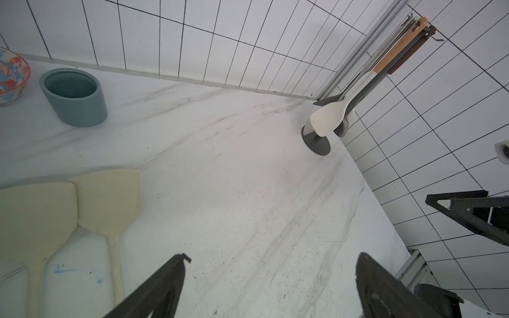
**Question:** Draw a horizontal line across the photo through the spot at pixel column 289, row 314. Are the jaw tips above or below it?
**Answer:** The jaw tips appear above the spot at pixel column 289, row 314 in the photo.

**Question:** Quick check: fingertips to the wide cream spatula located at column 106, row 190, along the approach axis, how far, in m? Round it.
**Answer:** The axial distance from the jaws to the wide cream spatula located at column 106, row 190 is 0.18 m.

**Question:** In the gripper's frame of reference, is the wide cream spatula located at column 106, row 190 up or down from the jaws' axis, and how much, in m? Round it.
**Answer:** The TCP, moving up or down in the tool frame to center on the wide cream spatula located at column 106, row 190, needs to go 0.09 m down.

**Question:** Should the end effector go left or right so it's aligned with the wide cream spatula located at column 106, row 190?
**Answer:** To reach the wide cream spatula located at column 106, row 190, the hand has to go left.

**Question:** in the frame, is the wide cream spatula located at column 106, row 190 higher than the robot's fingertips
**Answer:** Yes.

